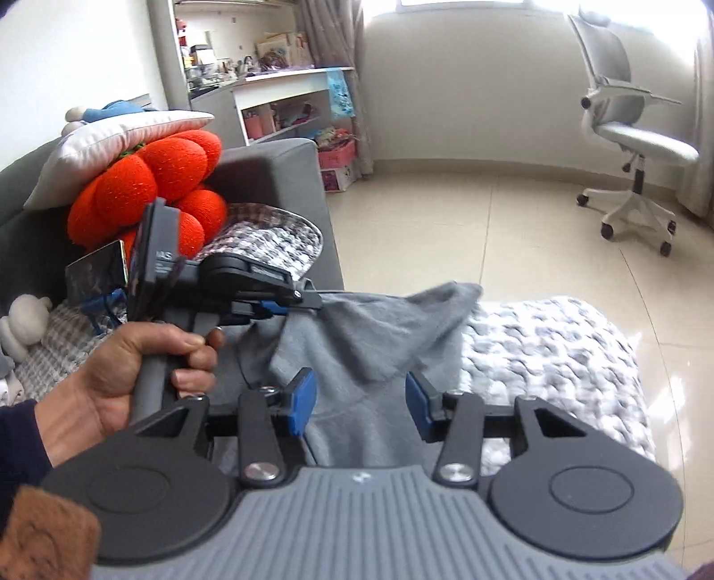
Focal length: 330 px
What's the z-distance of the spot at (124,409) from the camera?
182 mm

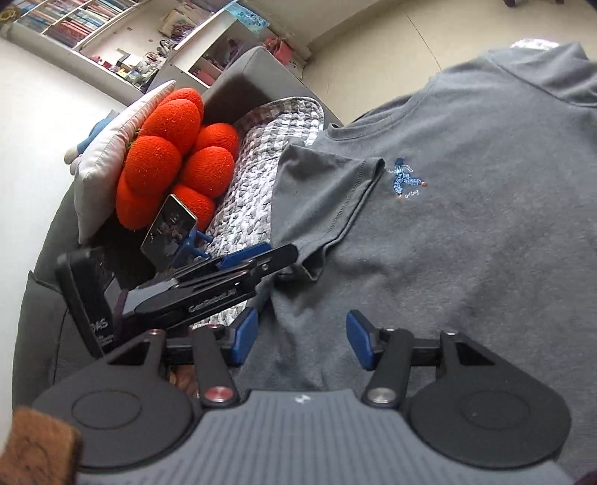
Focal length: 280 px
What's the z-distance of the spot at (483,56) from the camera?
209 mm

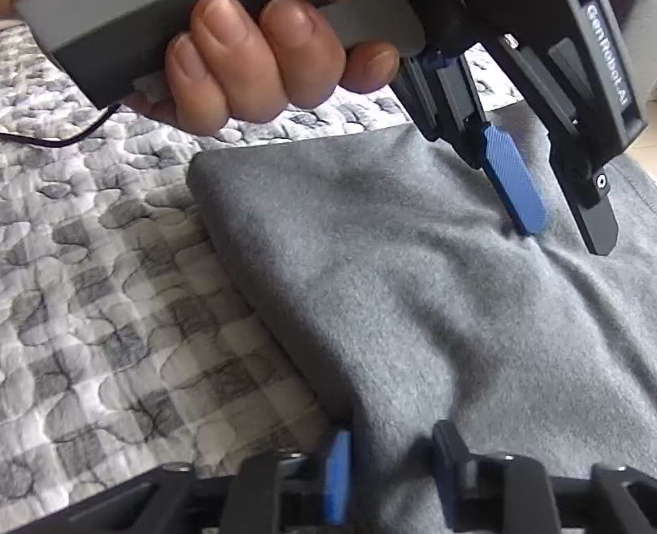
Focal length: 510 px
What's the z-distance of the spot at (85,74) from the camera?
120 mm

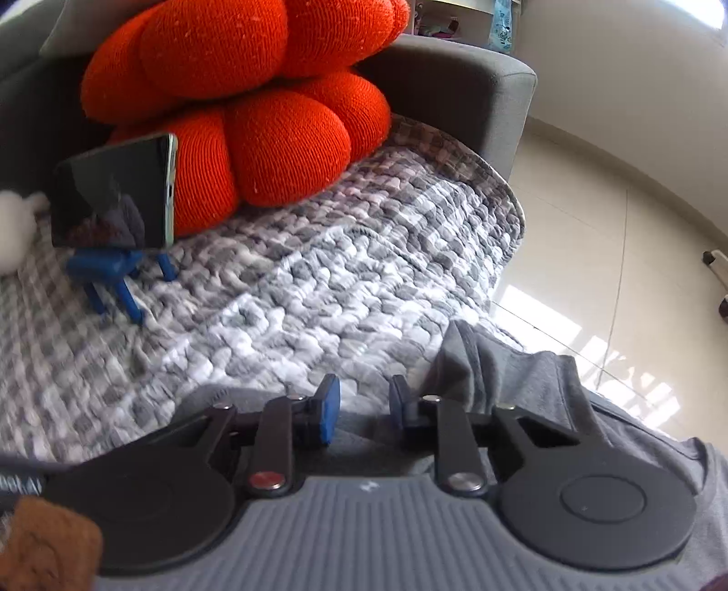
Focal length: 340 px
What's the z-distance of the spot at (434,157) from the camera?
386 mm

